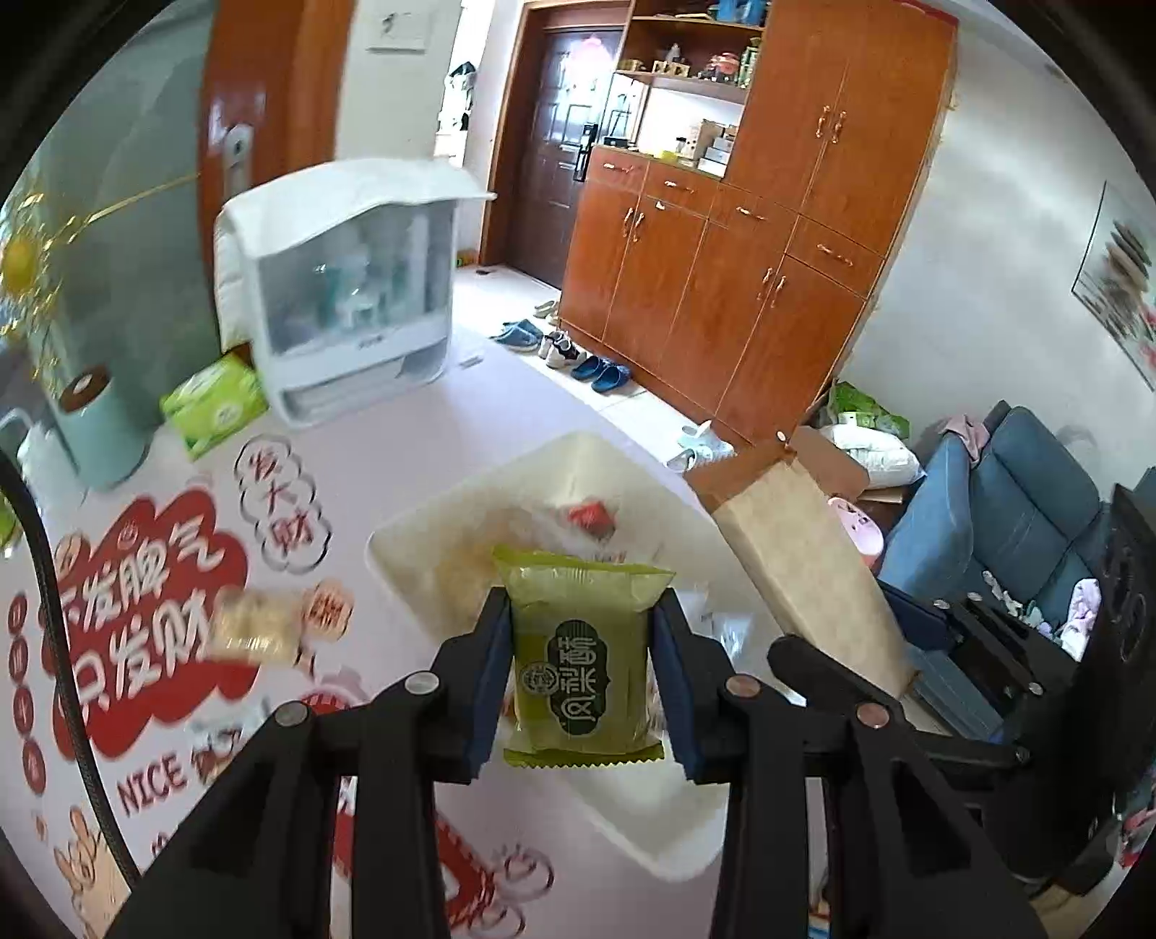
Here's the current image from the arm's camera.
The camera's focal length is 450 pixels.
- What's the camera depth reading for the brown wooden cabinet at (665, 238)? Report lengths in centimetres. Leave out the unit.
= 156
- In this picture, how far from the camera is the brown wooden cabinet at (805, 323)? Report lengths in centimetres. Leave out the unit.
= 134
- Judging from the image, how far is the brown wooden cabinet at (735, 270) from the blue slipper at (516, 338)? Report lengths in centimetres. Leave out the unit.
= 106
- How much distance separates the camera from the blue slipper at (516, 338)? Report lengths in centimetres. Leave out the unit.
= 203
